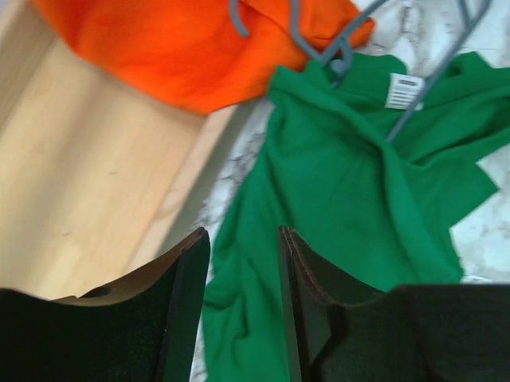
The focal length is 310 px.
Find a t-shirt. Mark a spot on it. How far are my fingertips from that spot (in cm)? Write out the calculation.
Where the fingertips would meet: at (242, 234), depth ≈ 14.9 cm
T-shirt: at (374, 203), depth ≈ 23.0 cm
Forward = object depth - fingertip depth = 23.0 - 14.9 = 8.1 cm
Right of the fingertips ≈ 9.4 cm
Down from the fingertips ≈ -1.2 cm
Distance = √(forward² + right² + down²) = √(8.1² + 9.4² + (-1.2)²) = 12.5 cm
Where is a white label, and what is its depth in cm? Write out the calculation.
Pixel: (404, 87)
Edge pixels: (402, 109), (408, 75)
Size in the image = √((408 - 402)² + (109 - 75)²) = 35 px
Physical size ≈ 3.0 cm
Depth = focal length · physical size / size in the image = 310 · 3.0 / 35 = 26.6 cm
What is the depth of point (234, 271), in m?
0.267
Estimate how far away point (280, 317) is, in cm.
23.8
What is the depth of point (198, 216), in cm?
29.8
